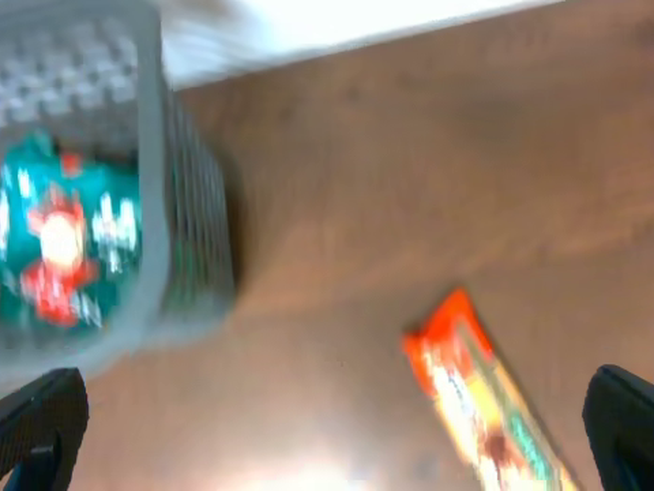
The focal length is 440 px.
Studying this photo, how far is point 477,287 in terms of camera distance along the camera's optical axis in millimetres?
511

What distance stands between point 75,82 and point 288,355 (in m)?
0.356

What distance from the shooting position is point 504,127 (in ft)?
1.825

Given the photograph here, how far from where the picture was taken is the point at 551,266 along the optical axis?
0.504 metres

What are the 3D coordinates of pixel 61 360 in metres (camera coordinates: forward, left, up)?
(0.265, 0.156, -0.068)

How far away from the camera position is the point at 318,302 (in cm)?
53.6

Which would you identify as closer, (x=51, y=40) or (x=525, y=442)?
(x=51, y=40)

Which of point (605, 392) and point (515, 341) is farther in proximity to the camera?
point (515, 341)

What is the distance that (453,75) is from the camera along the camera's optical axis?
586mm

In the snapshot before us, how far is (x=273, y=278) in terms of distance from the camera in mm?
552

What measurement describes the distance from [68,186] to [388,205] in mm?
355

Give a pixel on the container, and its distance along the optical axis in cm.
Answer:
(191, 233), 38.7 cm

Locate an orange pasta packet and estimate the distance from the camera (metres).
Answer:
[484, 401], 0.448 metres

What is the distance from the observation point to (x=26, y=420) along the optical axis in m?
0.077

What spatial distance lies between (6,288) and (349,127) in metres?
0.466

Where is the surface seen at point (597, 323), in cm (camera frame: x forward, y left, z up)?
(48.1, -30.3, -8.8)

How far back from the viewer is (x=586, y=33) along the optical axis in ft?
1.876

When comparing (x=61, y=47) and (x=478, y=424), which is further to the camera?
(x=478, y=424)

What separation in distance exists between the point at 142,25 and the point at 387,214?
33.0 centimetres
